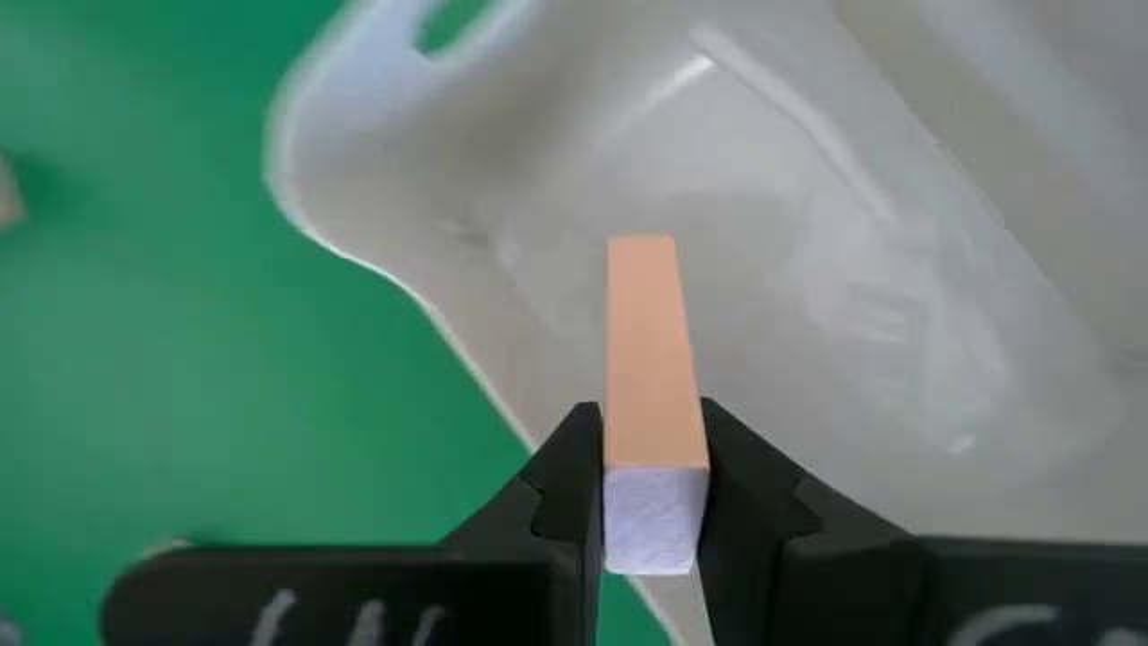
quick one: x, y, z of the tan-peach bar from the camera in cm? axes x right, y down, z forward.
(1.2, 0.4, 9.9)
